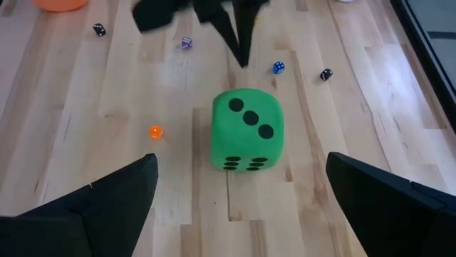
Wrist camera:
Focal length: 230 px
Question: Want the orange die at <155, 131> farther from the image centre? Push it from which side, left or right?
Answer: right

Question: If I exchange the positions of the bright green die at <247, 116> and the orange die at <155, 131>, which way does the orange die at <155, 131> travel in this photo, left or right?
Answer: right

